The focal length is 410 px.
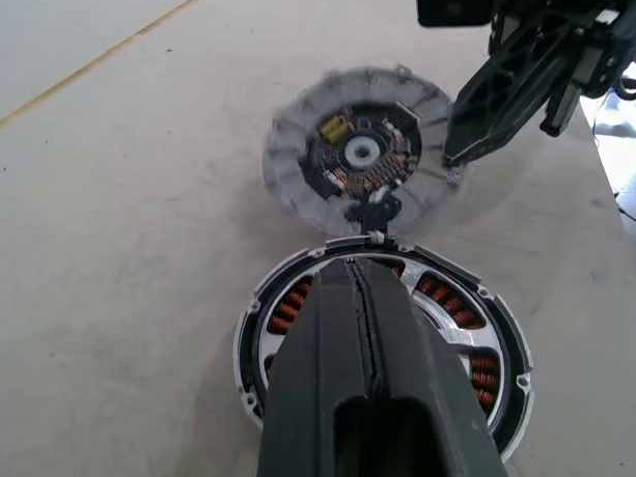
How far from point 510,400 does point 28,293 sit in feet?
0.624

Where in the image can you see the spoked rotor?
(451, 335)

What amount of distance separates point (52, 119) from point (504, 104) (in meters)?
0.274

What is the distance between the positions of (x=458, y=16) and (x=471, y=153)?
0.086m

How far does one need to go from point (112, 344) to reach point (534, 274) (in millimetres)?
182

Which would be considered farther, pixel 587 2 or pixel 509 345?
pixel 587 2

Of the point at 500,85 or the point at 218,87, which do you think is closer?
the point at 500,85

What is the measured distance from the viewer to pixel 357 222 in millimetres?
174

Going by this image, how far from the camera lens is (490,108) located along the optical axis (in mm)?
163

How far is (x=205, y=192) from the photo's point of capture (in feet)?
0.722

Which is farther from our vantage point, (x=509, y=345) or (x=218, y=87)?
(x=218, y=87)

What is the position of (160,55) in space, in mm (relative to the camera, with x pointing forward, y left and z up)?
(339, 132, 154)

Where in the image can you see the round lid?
(356,152)

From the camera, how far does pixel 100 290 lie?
175mm

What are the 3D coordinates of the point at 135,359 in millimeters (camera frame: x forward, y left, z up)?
(154, 69, -46)

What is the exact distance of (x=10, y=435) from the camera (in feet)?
0.444

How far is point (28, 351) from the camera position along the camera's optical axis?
0.156 meters

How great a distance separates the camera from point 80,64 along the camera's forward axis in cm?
32.5

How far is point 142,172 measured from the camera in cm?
23.1
